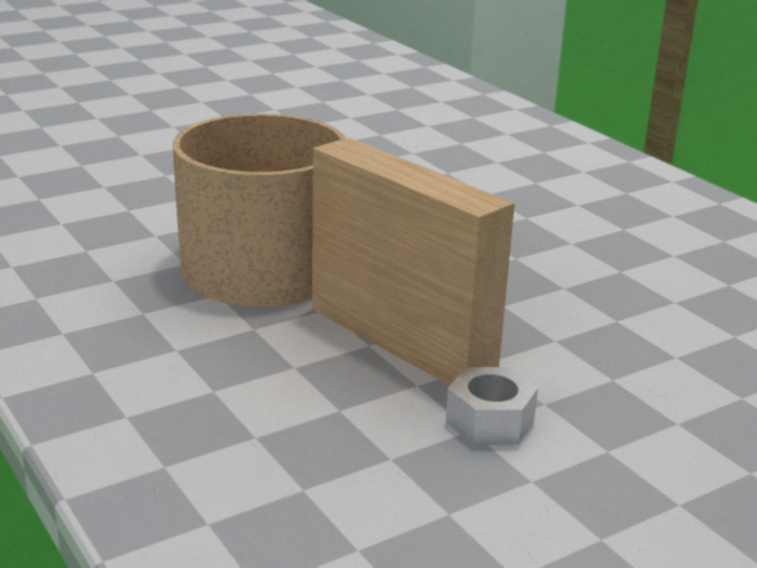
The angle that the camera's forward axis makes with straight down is 63°.
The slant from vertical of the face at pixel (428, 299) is 0°.
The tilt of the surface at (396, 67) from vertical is 90°.
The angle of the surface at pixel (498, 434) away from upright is 0°.
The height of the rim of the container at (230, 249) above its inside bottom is 78 millimeters.
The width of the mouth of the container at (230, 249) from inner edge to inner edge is 95 millimeters.
